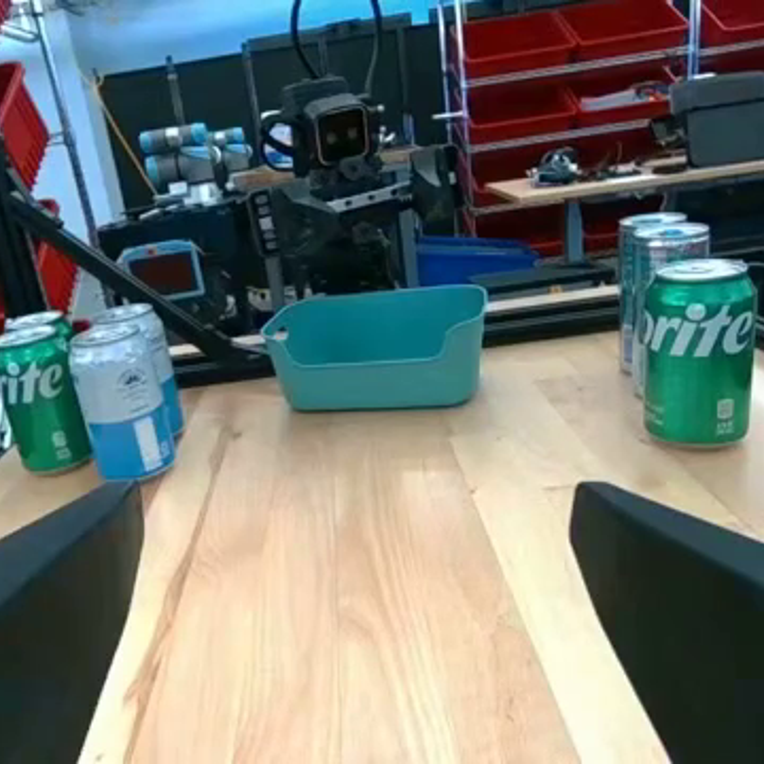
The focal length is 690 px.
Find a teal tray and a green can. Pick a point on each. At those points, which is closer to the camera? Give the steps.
Teal tray: pixel (393, 327), depth ≈ 71.0 cm
Green can: pixel (30, 363), depth ≈ 56.2 cm
Compare the depths: 56.2 < 71.0
Closer to the camera: green can
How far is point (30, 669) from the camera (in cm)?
7.2
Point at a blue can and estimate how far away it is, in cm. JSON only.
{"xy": [134, 315], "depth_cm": 58.3}
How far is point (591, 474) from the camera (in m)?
0.465
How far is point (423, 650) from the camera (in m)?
0.335
